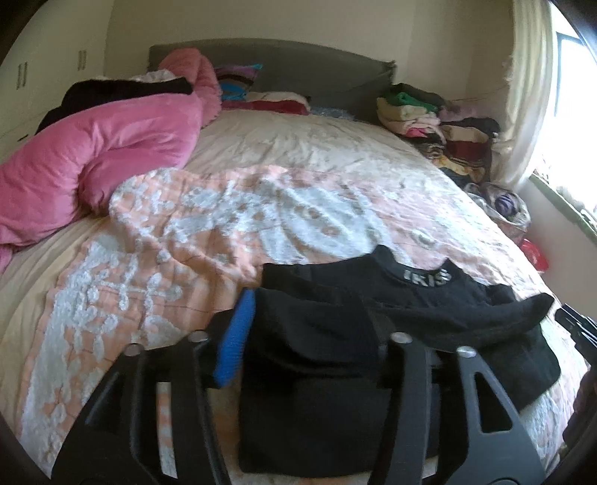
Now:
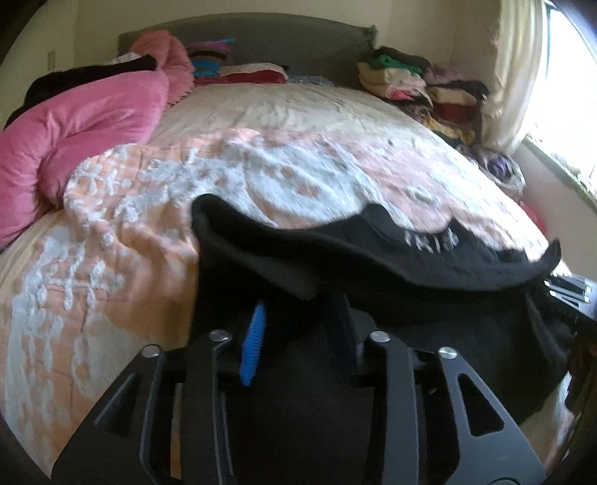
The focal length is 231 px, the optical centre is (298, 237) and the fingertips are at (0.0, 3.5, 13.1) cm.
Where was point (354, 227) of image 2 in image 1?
[365, 265]
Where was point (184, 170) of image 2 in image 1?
[223, 201]
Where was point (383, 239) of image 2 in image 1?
[387, 275]
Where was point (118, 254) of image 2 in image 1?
[175, 270]
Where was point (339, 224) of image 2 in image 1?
[354, 261]
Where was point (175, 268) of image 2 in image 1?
[230, 286]
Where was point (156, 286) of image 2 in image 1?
[214, 299]
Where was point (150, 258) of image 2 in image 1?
[206, 276]
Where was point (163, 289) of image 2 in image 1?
[220, 302]
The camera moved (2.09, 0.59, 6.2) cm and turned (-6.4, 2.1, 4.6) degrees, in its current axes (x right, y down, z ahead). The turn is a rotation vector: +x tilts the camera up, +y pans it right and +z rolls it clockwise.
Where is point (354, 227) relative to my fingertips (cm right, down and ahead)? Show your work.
In image 1: (365, 265)
Lens distortion: small
With the camera's turn undone = (365, 265) rotated by (6.4, -2.1, -4.6) degrees = (357, 234)
Parallax in y = 234 - 227 = 7 px, too small to triangulate
Depth by eye: about 20.4 cm
Right of the camera: about 5.1 cm
Down from the camera: about -0.9 cm
Offset = (right, down, depth) - fingertips = (5.1, -0.9, 20.4) - (0.0, 3.5, 13.1) = (5.1, -4.4, 7.3) cm
Between the fingers? no
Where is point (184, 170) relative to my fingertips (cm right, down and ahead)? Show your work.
In image 1: (223, 201)
Lens distortion: too large to triangulate
Depth by eye: about 29.0 cm
Right of the camera: about -16.3 cm
Down from the camera: about -9.6 cm
Offset = (right, down, depth) - fingertips = (-16.3, -9.6, 29.0) - (0.0, 3.5, 13.1) = (-16.3, -13.1, 15.9) cm
Between the fingers? no
